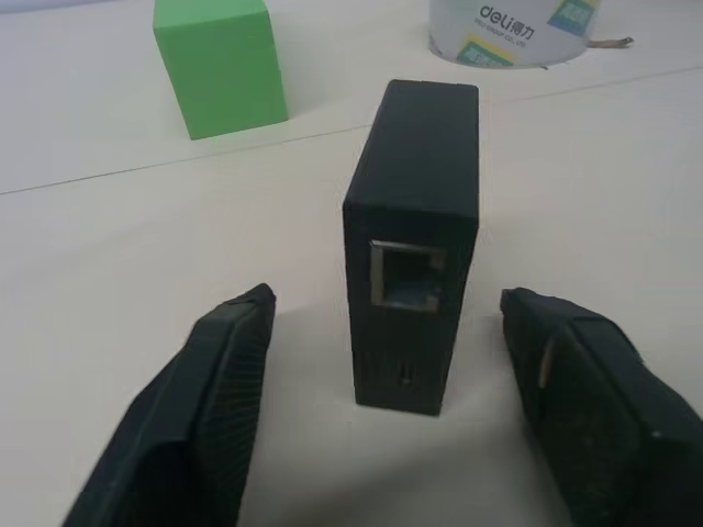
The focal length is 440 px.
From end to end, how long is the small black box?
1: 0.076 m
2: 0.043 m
1
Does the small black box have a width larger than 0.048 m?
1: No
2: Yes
1
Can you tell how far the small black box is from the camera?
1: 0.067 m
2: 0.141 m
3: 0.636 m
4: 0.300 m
1
